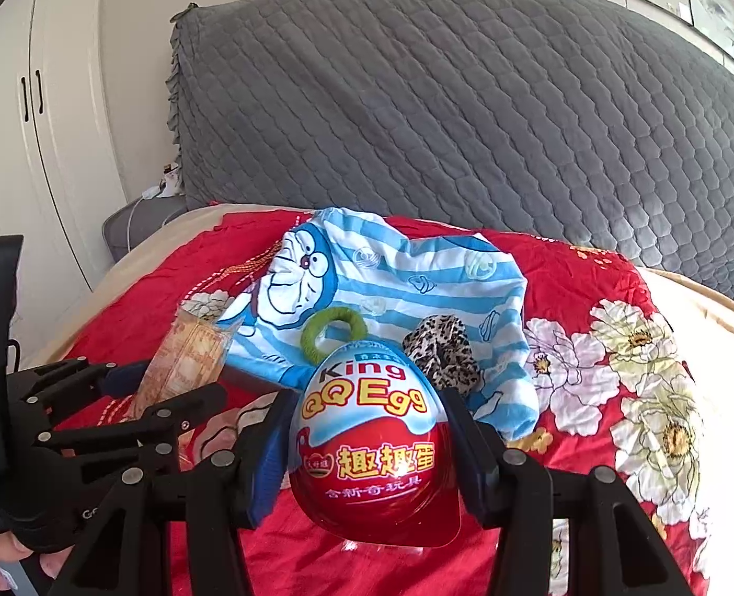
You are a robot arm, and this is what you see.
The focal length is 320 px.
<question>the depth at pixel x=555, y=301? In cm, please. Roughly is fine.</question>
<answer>37 centimeters, roughly.</answer>
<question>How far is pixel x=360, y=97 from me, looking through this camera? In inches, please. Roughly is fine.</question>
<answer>21 inches.</answer>
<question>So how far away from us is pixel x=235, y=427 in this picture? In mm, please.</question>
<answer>Maybe 232 millimeters.</answer>
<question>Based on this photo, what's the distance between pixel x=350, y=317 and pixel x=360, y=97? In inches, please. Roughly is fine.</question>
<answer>18 inches</answer>
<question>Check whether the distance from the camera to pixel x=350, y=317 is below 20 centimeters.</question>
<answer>no</answer>
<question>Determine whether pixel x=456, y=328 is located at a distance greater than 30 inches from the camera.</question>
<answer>no</answer>
